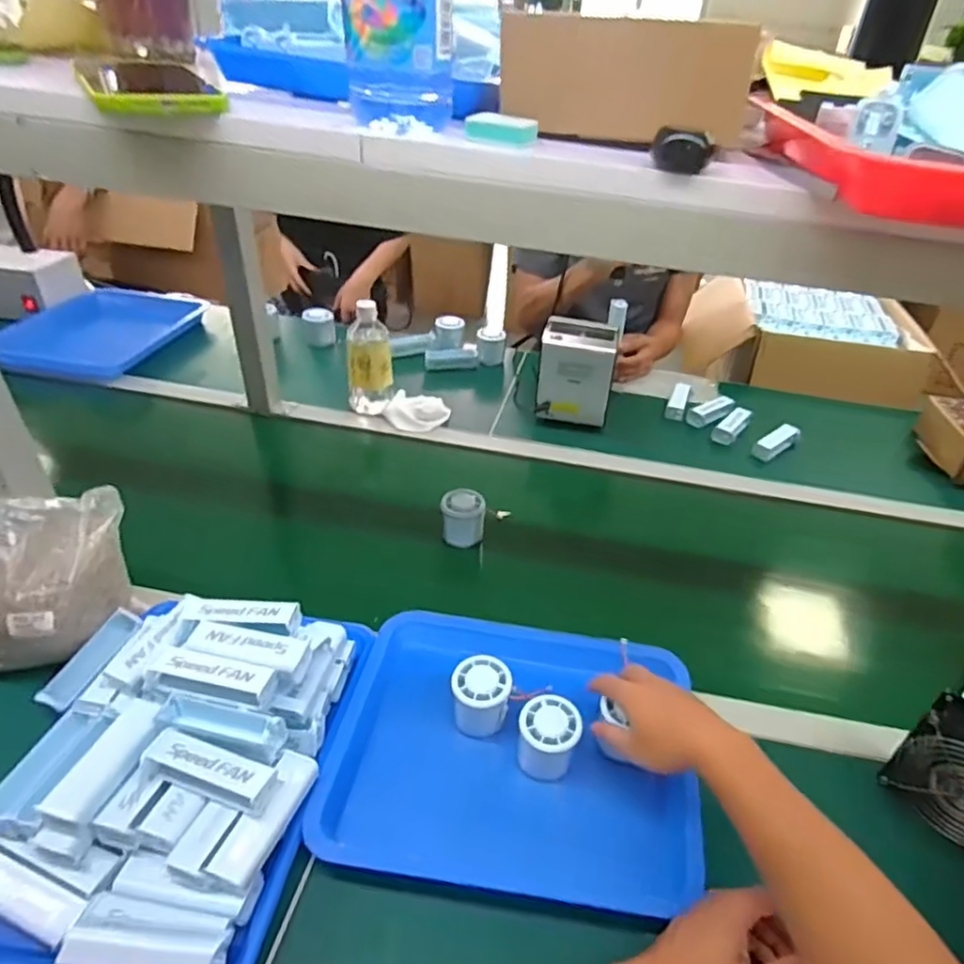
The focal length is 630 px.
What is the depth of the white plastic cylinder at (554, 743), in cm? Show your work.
Endpoints: (550, 694), (550, 781)
Actual size ≈ 8.3 cm
Apparent size = 781 - 694 = 87 px
Depth = focal length · actual size / apparent size = 630 · 8.3 / 87 = 60.1 cm
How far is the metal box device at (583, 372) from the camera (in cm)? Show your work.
Endpoints: (583, 320), (566, 424)
Actual size ≈ 18.5 cm
Apparent size = √((583 - 566)² + (424 - 320)²) = 105 px
Depth = focal length · actual size / apparent size = 630 · 18.5 / 105 = 111.0 cm
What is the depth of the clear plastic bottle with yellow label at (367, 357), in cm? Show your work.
Endpoints: (366, 298), (372, 416)
Actual size ≈ 19.7 cm
Apparent size = √((372 - 366)² + (416 - 298)²) = 118 px
Depth = focal length · actual size / apparent size = 630 · 19.7 / 118 = 105.2 cm
